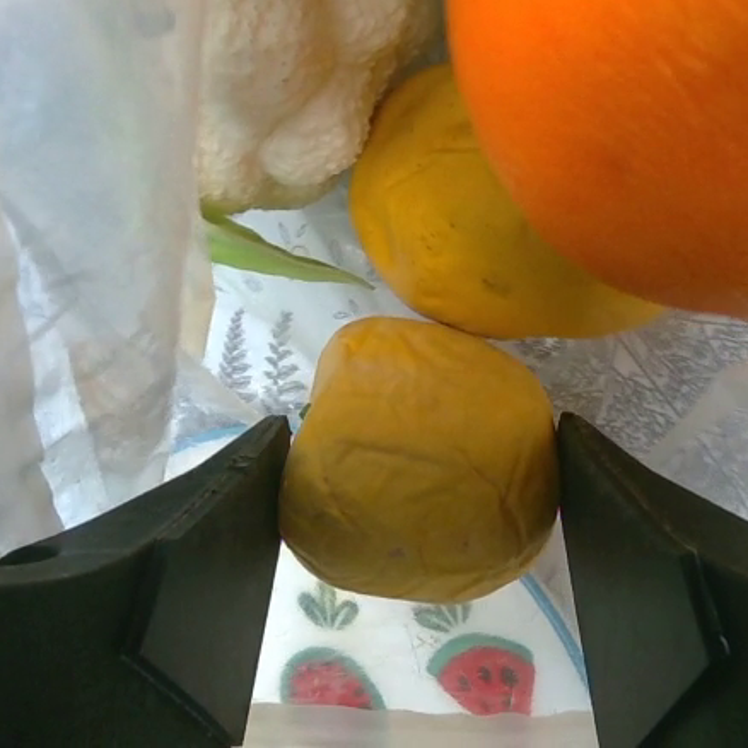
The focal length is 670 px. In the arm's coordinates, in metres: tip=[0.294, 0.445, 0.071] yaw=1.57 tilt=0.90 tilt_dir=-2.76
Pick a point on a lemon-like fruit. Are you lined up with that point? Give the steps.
Lemon-like fruit: pixel (420, 492)
Spot straight below the gripper: (424, 431)
Error right in the picture ≈ 0.012 m
Error up in the picture ≈ -0.006 m
Picture right, in the arm's axes = (cos(yaw), sin(yaw)) = (cos(1.57), sin(1.57)) = (0.001, 1.000)
Picture up, in the arm's axes = (-sin(yaw), cos(yaw)) = (-1.000, 0.001)
Move = error right × picture right + error up × picture up = 0.012 × (0.001, 1.000) + (-0.006) × (-1.000, 0.001) = (0.006, 0.012) m
New position = tip + move = (0.294, 0.445) + (0.006, 0.012) = (0.300, 0.457) m
Length of the move = √(0.006² + 0.012²) = 0.013 m
Lined up (within 0.02 m)? 0.013 < 0.02, so yes
